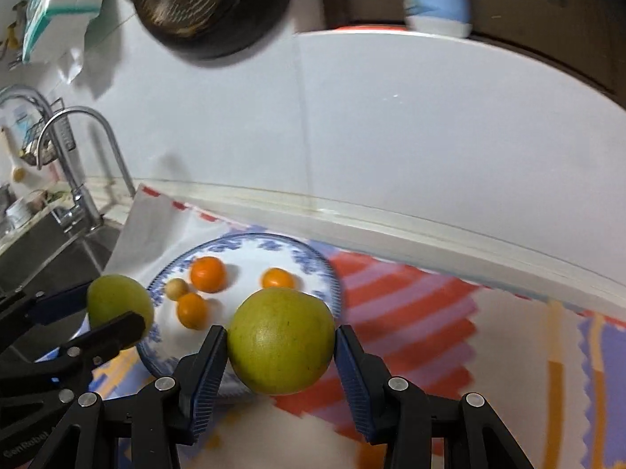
Q1. will need to grip the big yellow-green fruit near (282, 331), how wide is it
(Unit: centimeters)
A1. 4.5

